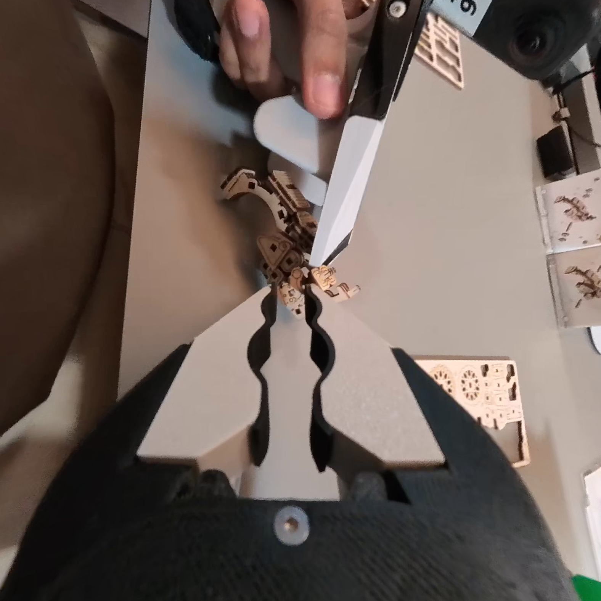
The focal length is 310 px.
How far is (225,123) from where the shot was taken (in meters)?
0.188

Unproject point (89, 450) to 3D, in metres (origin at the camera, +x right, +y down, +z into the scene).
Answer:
(-0.045, 0.032, 0.062)

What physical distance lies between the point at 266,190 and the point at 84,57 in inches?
4.46

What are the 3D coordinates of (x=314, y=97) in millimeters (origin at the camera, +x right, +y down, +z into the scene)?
(6, -89, 139)

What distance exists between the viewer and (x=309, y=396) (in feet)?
0.587

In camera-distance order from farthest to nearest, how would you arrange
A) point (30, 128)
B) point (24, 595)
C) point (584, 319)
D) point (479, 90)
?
1. point (479, 90)
2. point (584, 319)
3. point (30, 128)
4. point (24, 595)

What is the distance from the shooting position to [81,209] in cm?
14.5

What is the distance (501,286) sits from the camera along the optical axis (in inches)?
12.30

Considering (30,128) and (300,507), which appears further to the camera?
(30,128)

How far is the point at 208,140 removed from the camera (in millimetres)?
180

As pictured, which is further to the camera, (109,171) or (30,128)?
(109,171)

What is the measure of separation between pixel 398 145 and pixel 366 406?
0.261 metres

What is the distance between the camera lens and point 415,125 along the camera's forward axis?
29.1 cm

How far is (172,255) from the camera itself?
15.6 cm

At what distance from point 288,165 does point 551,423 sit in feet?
1.160

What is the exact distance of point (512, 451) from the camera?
10.55 inches

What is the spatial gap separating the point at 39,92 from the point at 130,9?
50.7 cm
